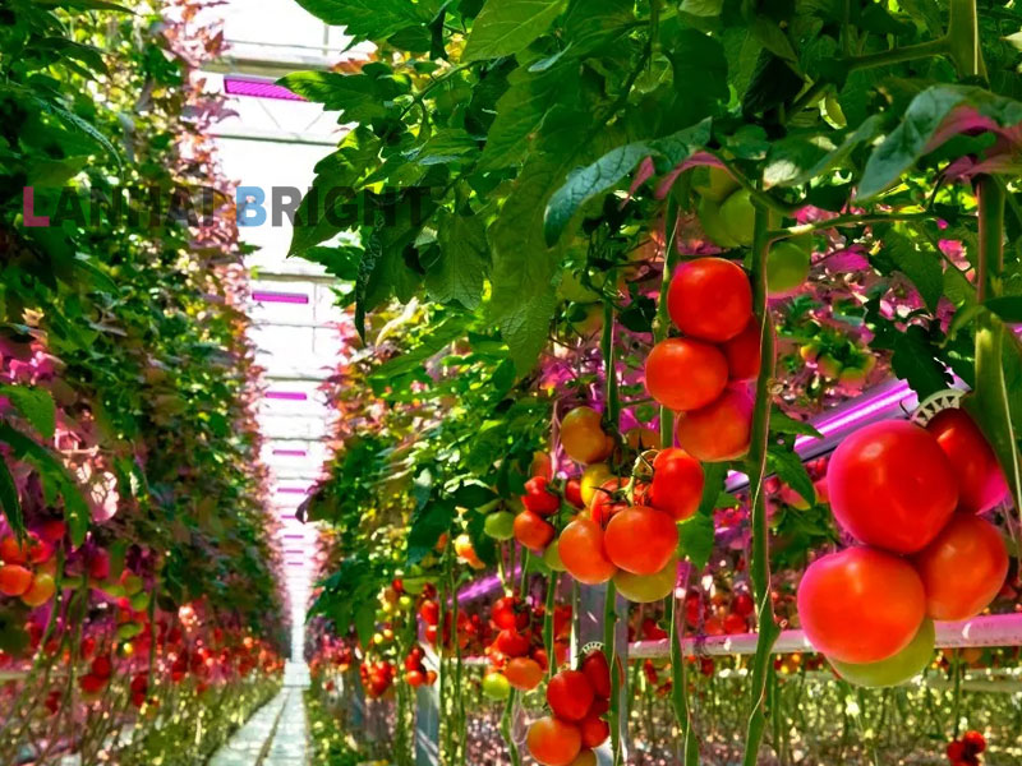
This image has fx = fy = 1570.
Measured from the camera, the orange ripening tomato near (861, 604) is 89 cm away.
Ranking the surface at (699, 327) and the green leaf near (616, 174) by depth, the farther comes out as the surface at (699, 327).
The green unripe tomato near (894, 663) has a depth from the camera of 95 cm.
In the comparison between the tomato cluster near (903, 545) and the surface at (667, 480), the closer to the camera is the tomato cluster near (903, 545).
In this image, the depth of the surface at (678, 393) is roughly 110 cm.
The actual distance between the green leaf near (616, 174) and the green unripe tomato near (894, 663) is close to 34 cm.
